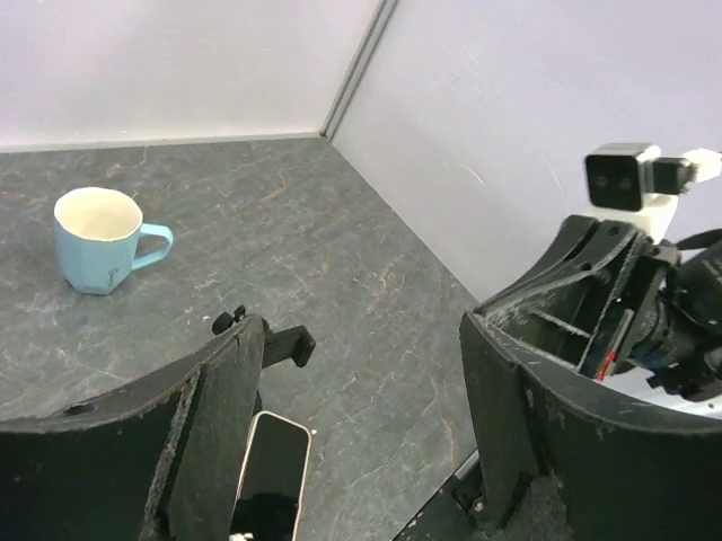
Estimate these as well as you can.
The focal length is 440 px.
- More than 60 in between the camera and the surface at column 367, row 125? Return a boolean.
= False
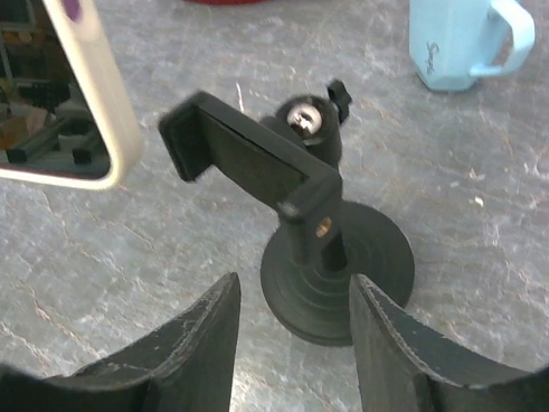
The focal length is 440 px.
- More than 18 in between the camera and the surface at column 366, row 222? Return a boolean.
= False
